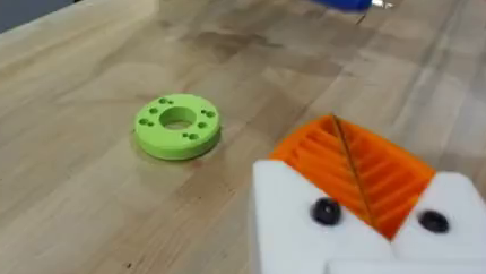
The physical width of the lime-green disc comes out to 9cm.
